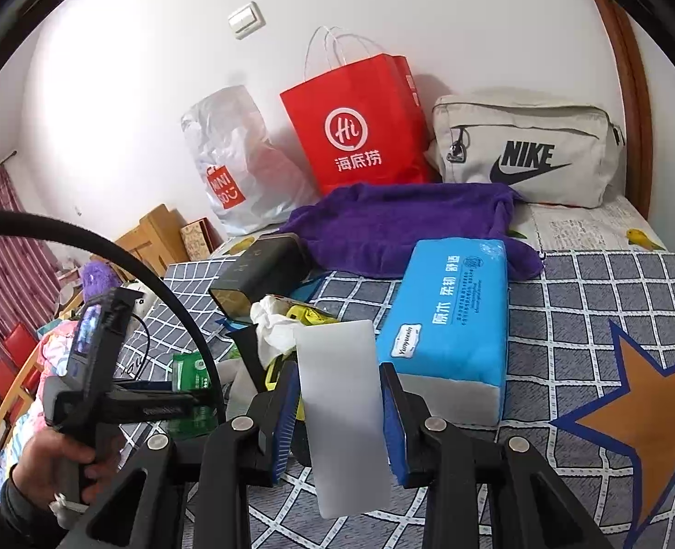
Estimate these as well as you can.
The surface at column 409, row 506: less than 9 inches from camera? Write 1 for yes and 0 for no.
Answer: 1
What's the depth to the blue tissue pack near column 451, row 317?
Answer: Around 6.9 inches.
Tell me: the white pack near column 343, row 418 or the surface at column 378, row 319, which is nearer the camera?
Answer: The white pack near column 343, row 418 is nearer the lens.
